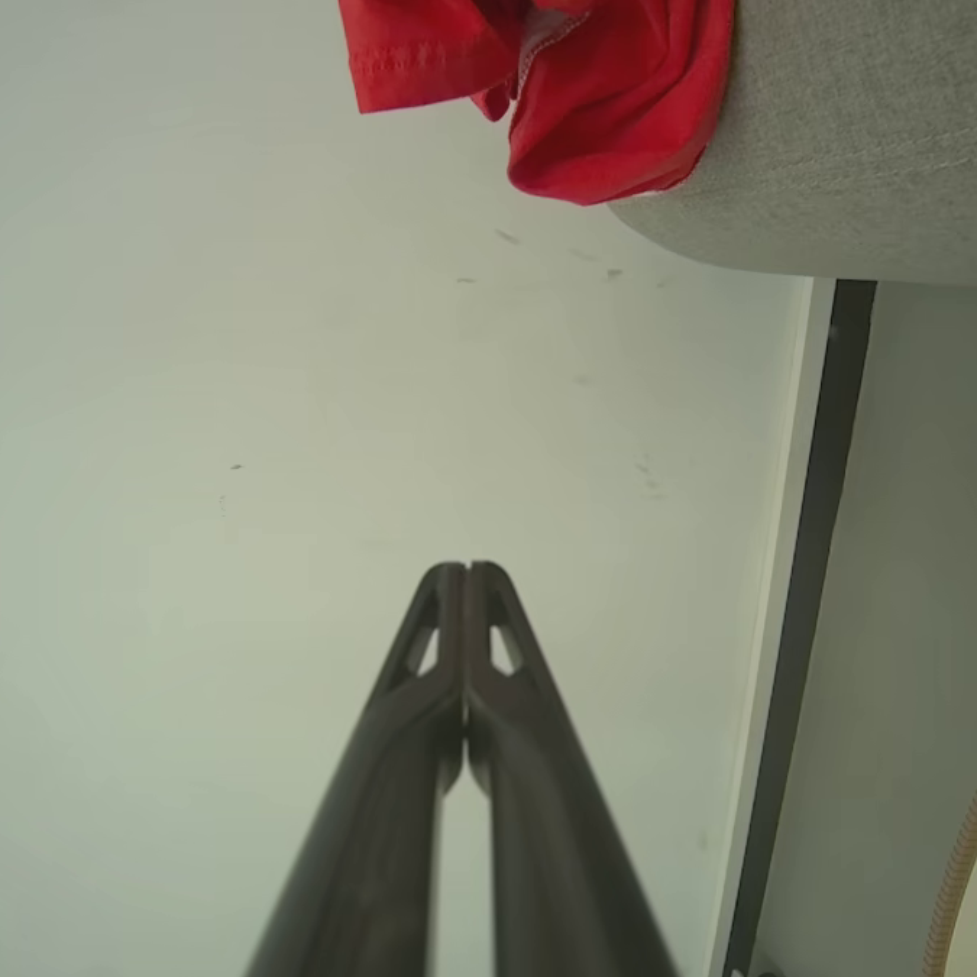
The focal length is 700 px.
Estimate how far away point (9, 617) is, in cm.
64.8
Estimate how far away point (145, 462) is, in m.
0.608
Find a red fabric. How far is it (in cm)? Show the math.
Pixel: (618, 94)
Edge pixels: (356, 96), (721, 96)
Apparent size = 721 − 356 = 365 px
Physical size ≈ 12.3 cm
Depth = focal length × physical size ÷ apparent size = 700 × 12.3 ÷ 365 = 23.6 cm
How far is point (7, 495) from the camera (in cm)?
60.0
